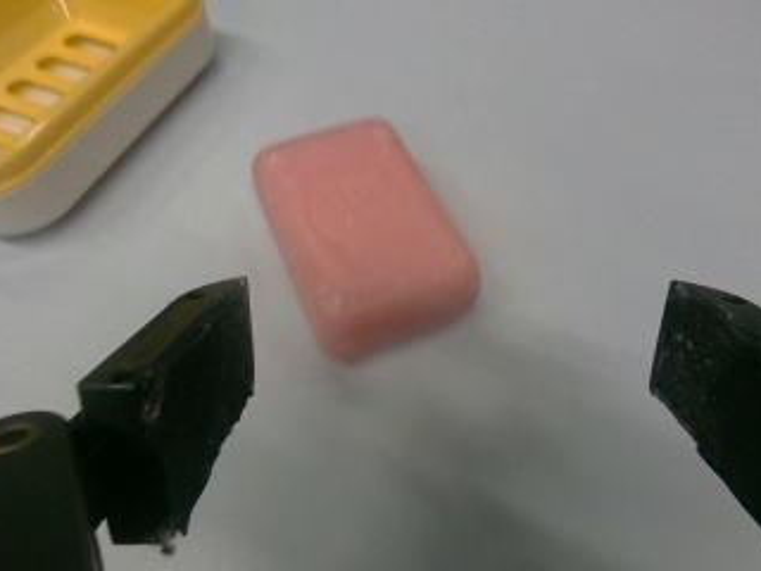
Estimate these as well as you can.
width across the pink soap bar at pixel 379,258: 50 mm
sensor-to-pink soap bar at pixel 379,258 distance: 151 mm
